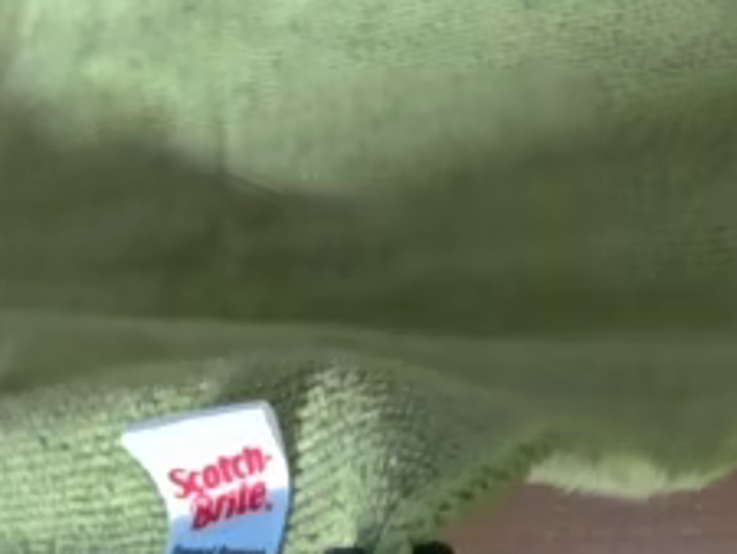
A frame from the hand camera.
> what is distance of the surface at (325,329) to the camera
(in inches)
10.1 inches
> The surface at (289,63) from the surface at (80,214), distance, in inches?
3.4 inches
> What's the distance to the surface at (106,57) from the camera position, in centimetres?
31.8 centimetres
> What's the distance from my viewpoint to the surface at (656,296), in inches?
8.2 inches
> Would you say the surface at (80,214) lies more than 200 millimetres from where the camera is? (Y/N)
Y
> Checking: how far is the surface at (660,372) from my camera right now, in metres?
0.203 metres
